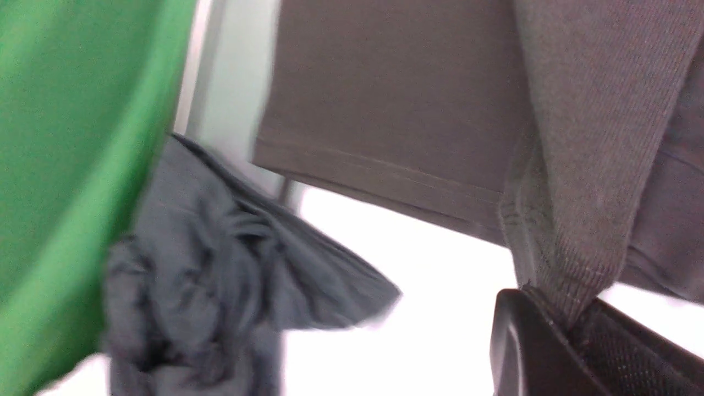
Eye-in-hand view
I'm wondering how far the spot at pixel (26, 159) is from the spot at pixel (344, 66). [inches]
7.8in.

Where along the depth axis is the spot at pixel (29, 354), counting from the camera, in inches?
13.3in.

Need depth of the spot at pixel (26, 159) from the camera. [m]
0.294m.

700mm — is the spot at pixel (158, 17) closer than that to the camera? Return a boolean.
True

